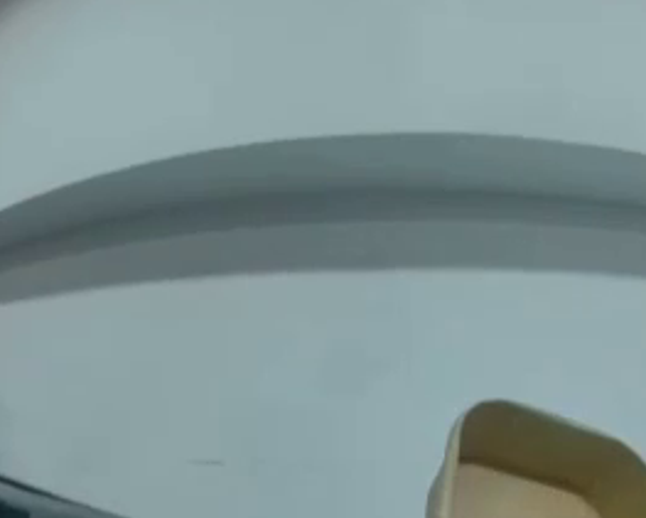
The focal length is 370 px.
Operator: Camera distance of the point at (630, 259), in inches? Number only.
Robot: 22.4
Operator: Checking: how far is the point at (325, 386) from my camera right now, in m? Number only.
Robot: 0.617
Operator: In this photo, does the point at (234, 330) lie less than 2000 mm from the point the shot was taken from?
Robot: yes
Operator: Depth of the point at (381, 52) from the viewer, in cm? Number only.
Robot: 68.2
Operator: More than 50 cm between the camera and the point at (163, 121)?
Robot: yes
